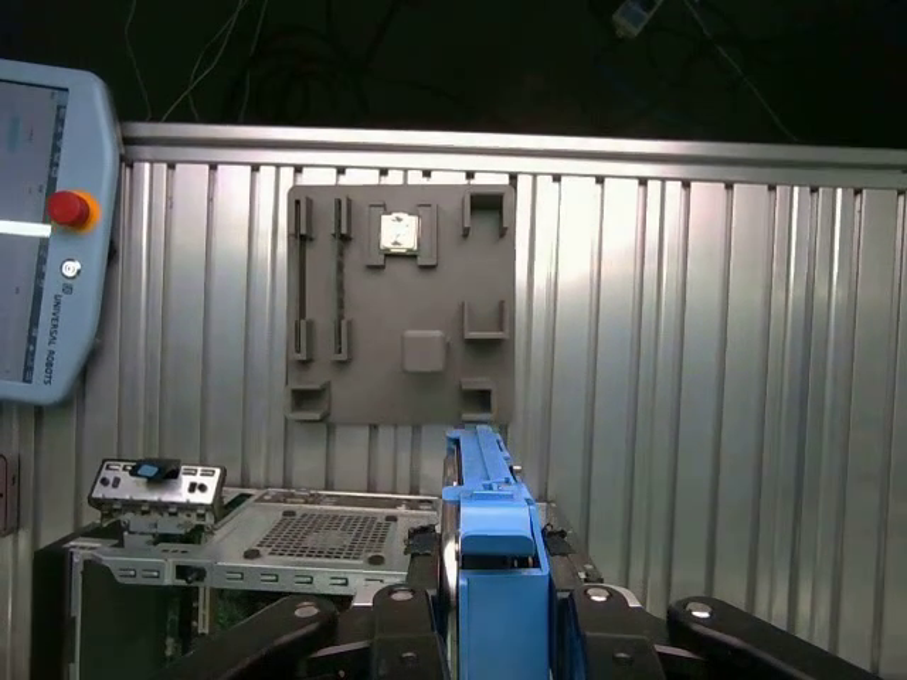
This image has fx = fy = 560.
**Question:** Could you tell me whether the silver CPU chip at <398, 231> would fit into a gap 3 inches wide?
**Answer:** Yes.

